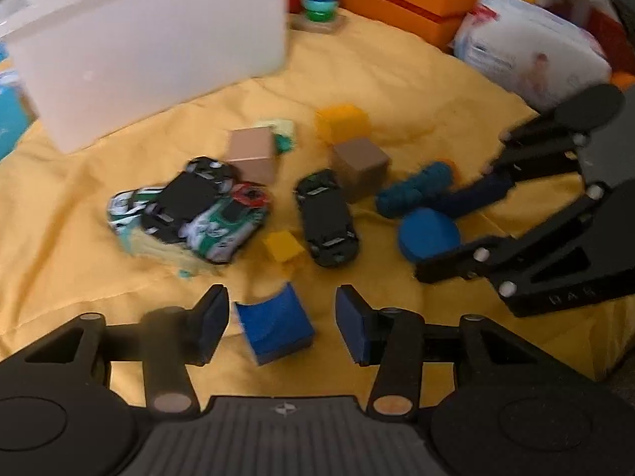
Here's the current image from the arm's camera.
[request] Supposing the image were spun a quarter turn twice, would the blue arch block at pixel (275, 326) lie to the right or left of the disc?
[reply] Right.
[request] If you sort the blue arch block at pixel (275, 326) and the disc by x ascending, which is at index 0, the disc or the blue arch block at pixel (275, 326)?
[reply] The blue arch block.
